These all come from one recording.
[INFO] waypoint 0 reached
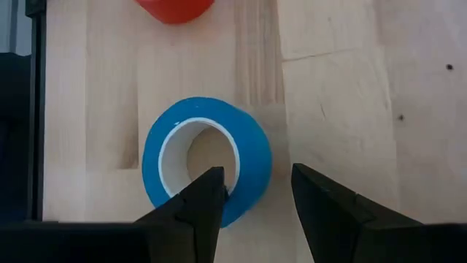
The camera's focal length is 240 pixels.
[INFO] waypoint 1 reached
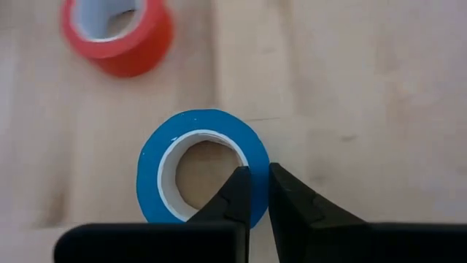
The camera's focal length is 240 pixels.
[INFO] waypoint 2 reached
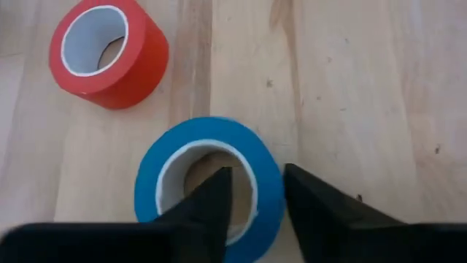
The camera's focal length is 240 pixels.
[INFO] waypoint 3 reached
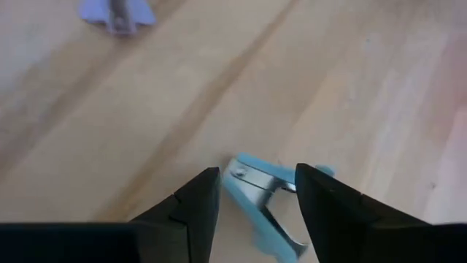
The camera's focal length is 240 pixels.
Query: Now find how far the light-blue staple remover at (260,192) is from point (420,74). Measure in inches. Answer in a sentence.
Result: I get 7.7 inches.
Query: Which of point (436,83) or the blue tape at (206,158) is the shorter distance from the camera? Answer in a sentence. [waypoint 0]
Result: I'd say point (436,83).
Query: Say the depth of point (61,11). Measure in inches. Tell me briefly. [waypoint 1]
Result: Close to 4.6 inches.
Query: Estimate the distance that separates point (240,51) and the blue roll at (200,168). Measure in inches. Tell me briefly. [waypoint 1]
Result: Approximately 2.3 inches.
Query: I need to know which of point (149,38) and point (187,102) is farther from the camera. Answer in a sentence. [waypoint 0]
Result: My answer is point (149,38).
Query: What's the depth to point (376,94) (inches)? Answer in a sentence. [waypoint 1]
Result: The depth is 4.4 inches.
